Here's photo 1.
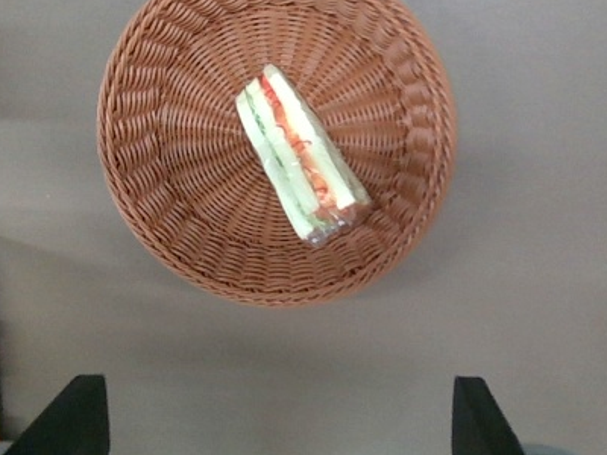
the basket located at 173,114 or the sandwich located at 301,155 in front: the sandwich
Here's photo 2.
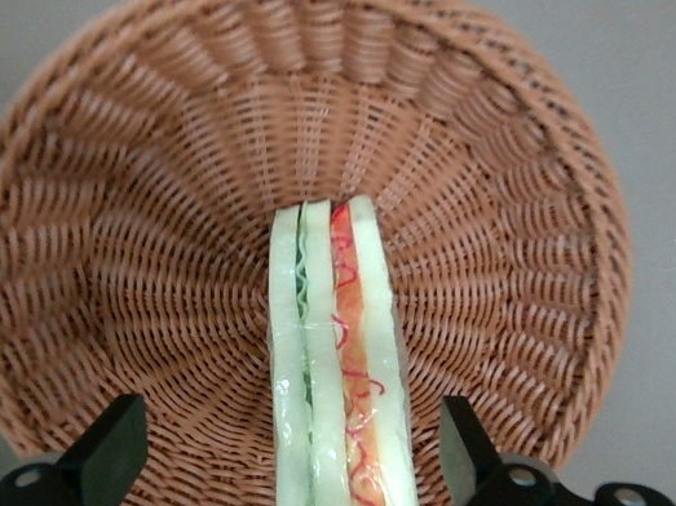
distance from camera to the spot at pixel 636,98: 26 centimetres
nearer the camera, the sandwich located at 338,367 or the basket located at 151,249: the sandwich
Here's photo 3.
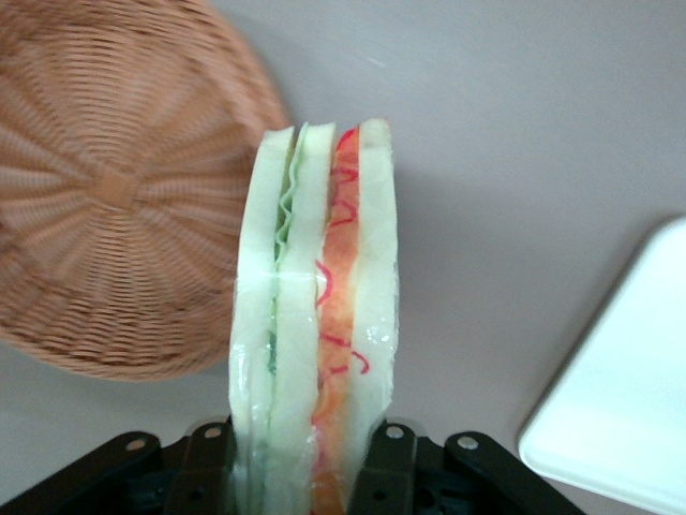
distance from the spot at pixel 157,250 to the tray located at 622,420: 43 centimetres
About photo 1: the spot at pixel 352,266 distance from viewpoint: 52 centimetres
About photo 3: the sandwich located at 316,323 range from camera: 11 centimetres
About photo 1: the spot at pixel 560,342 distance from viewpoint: 58 centimetres
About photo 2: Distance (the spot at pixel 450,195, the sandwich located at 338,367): 11 centimetres
